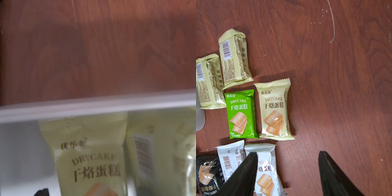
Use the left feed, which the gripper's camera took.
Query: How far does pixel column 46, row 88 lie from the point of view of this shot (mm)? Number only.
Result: 112
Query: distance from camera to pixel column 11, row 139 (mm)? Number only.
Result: 114
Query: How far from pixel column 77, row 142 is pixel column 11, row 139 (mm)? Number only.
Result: 52
